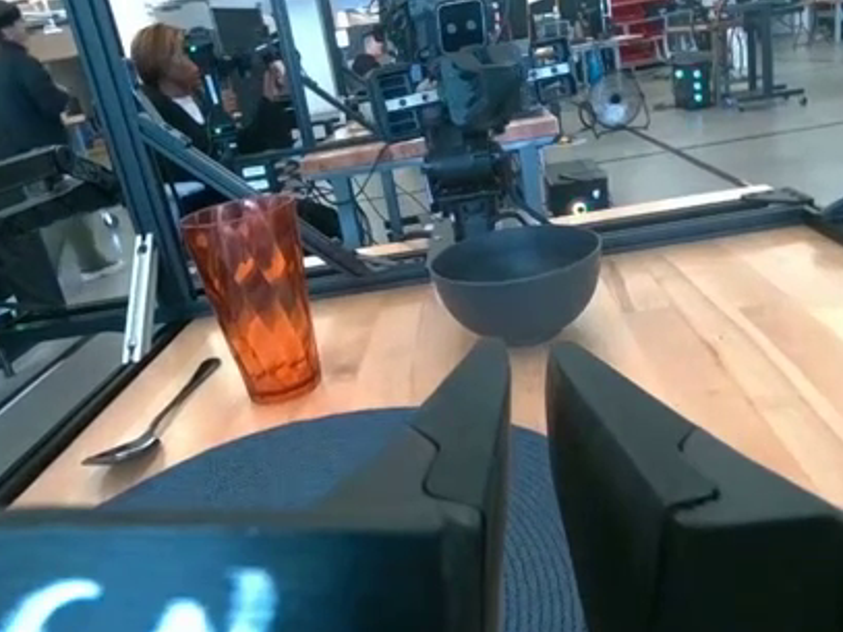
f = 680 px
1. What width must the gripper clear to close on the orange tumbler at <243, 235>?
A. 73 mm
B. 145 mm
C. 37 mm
A
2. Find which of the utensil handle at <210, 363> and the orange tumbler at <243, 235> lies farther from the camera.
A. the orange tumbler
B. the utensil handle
B
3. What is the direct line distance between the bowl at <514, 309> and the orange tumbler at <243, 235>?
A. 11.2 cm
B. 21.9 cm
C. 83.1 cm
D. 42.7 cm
B
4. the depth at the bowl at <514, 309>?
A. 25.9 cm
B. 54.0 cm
B
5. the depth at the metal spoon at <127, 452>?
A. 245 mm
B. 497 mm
B
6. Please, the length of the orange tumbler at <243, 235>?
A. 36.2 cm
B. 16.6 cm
B
